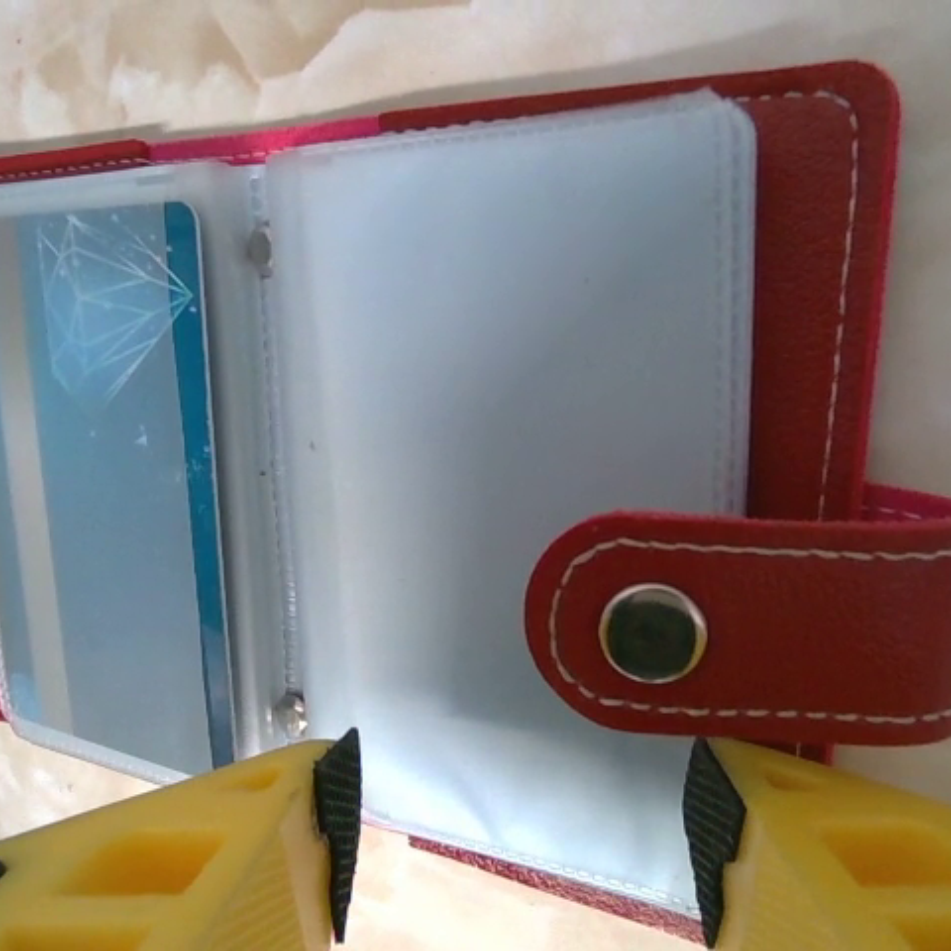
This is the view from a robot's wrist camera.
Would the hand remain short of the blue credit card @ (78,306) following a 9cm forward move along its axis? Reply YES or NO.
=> NO
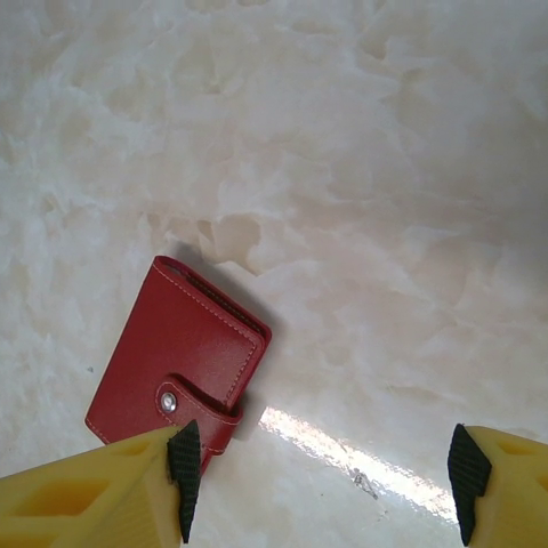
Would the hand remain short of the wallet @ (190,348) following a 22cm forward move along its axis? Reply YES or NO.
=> NO
